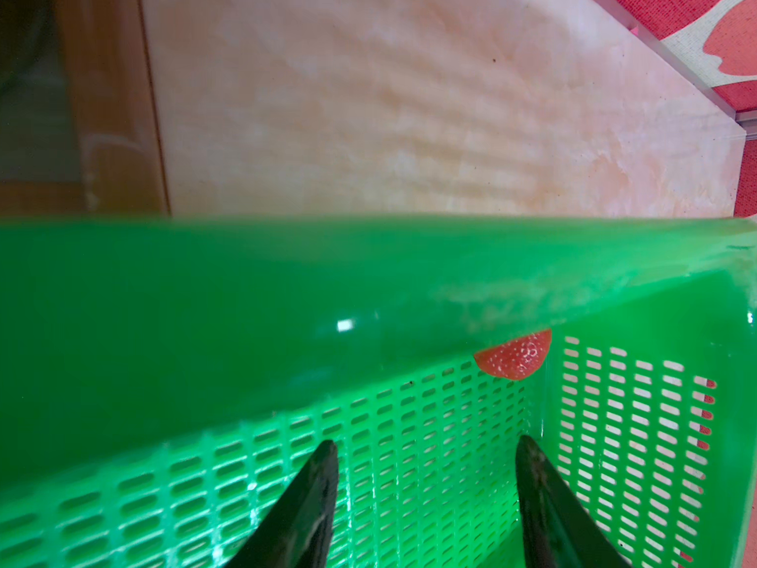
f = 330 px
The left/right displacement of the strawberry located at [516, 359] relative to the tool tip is 4.2 cm to the right.
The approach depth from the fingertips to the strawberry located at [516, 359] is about 5.3 cm.
